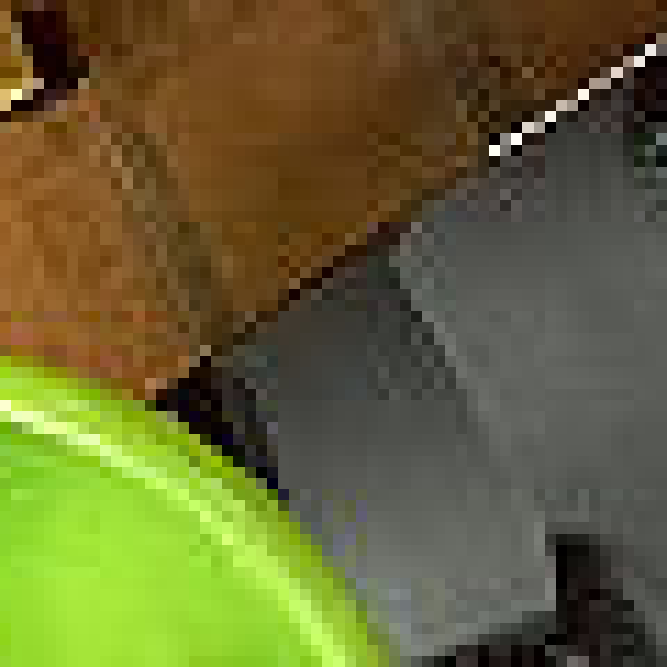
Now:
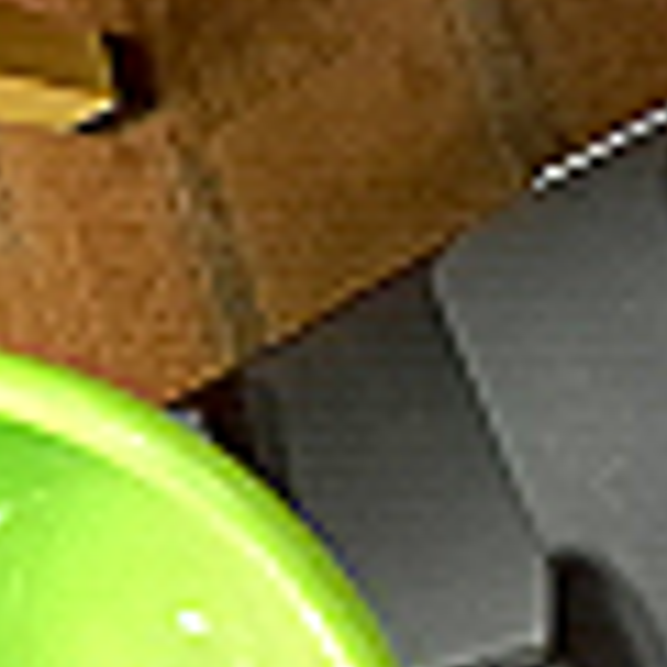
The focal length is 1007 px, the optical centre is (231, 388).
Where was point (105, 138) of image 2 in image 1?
[34, 119]
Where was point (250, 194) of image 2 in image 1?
[193, 161]
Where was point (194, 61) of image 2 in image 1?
[114, 27]
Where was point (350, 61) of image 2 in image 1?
[276, 10]
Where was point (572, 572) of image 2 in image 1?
[572, 549]
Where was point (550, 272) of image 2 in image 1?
[514, 251]
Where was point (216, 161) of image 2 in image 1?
[154, 129]
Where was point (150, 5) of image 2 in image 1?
out of view
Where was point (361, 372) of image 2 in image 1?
[332, 359]
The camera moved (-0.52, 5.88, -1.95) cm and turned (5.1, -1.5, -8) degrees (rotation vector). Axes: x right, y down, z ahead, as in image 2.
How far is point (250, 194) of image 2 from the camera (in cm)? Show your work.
Same point in image 1: (193, 161)
Lens distortion: small
Without the rotation = (193, 161) rotated by (-5.1, 1.5, 8) degrees = (245, 252)
Shift in y = 252 - 194 = 58 px
Pixels from centre = 252 - 388 = -136 px
Depth = (focal length * move down - pixels from centre * move ahead) / shift = (1007 * 5.88 - (-136) * (-1.95)) / 58 = (5921.16 - 265.2) / 58 = 5655.96 / 58 = 97.5 cm
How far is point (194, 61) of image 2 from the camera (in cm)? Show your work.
Same point in image 1: (114, 27)
Lens distortion: small
Without the rotation = (114, 27) rotated by (-5.1, 1.5, 8) degrees = (187, 115)
Shift in y = 115 - 61 = 54 px
Pixels from centre = 115 - 388 = -273 px
Depth = (focal length * move down - pixels from centre * move ahead) / shift = (1007 * 5.88 - (-273) * (-1.95)) / 54 = (5921.16 - 532.35) / 54 = 5388.81 / 54 = 99.8 cm
